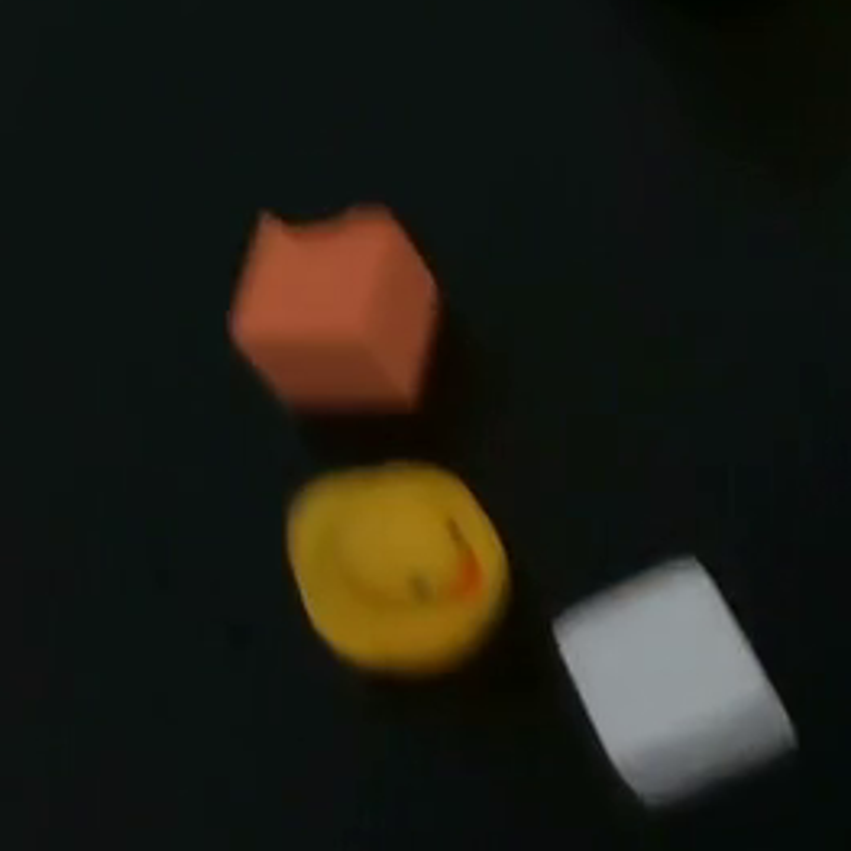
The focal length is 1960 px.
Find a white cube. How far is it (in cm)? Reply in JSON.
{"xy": [671, 684], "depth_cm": 41.1}
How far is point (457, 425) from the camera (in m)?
0.48
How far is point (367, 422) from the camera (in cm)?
49.5
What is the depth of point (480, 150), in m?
0.54
